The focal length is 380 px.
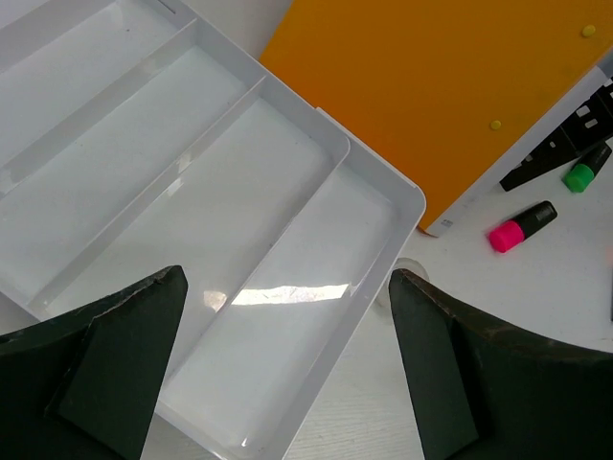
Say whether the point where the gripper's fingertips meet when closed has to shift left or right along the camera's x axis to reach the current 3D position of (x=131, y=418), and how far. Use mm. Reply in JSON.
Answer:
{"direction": "left", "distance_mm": 42}

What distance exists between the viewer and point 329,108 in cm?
35.7

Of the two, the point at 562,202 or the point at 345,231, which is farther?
the point at 562,202

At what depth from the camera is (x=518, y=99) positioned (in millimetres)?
308

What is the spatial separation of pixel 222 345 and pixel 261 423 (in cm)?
6.6

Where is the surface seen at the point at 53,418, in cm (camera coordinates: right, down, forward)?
(-4.8, 3.6, 7.3)

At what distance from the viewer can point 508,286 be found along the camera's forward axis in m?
0.399

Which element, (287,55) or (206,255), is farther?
(287,55)

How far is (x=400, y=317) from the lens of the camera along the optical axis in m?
0.134

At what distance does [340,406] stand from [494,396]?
26.9 centimetres

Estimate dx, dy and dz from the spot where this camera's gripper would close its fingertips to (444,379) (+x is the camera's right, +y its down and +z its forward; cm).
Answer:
(4.1, 1.9, -5.7)

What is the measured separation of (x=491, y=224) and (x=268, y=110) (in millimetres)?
273

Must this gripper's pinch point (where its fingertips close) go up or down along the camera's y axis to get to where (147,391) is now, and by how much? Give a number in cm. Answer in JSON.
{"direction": "down", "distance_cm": 3.2}

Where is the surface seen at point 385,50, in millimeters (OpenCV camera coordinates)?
(75, -160, 326)

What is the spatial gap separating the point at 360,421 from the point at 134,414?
25.1 centimetres

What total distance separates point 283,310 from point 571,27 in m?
0.311

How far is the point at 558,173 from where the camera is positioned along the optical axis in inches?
18.63

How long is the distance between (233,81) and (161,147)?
97 millimetres

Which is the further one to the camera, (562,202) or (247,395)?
(562,202)

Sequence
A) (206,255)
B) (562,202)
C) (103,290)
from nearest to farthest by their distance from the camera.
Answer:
1. (103,290)
2. (206,255)
3. (562,202)

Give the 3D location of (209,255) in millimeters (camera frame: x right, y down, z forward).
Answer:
(-74, 18, 310)

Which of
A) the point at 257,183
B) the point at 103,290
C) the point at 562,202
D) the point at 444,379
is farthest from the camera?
the point at 562,202

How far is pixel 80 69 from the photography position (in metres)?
0.317

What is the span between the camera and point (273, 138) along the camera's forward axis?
358 millimetres

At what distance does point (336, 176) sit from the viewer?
0.369 meters

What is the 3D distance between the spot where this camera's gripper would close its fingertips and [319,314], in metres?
0.185

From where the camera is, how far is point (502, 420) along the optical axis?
6.6cm
